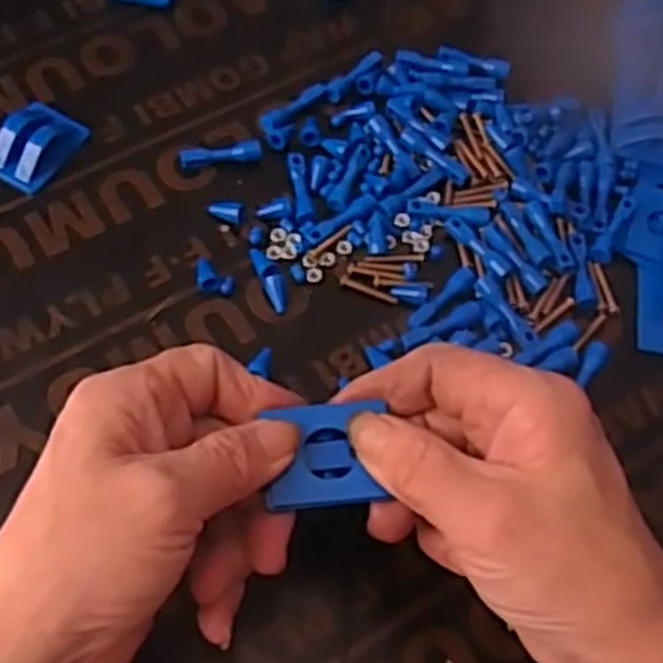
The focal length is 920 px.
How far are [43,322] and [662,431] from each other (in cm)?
26.5

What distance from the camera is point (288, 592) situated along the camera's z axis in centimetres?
34.5

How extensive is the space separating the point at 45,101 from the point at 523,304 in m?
0.250

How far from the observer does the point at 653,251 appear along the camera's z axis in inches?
16.91

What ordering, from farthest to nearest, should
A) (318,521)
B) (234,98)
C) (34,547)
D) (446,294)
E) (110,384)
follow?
(234,98) → (446,294) → (318,521) → (110,384) → (34,547)

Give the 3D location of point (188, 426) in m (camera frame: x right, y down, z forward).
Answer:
(-0.047, 0.031, 0.302)

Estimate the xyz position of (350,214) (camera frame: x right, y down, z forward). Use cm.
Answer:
(0.8, -5.4, 42.4)

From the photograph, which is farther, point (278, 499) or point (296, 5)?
point (296, 5)

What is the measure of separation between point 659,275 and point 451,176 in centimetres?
10.4

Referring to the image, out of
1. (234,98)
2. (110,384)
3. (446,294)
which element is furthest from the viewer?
(234,98)

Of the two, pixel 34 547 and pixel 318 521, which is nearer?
pixel 34 547

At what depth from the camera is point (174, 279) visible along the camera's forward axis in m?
0.406

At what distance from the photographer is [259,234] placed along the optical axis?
0.418 m

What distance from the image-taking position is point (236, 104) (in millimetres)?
455

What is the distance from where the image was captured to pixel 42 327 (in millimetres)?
390

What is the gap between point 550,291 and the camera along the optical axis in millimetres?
414

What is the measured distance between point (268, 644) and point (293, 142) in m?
0.232

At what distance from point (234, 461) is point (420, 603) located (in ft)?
0.363

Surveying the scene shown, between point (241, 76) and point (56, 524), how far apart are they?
0.278 metres

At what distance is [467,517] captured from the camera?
0.274m

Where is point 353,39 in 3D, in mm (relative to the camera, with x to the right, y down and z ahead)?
(11, -152, 480)

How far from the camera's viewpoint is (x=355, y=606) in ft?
1.132

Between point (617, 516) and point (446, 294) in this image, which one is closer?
point (617, 516)
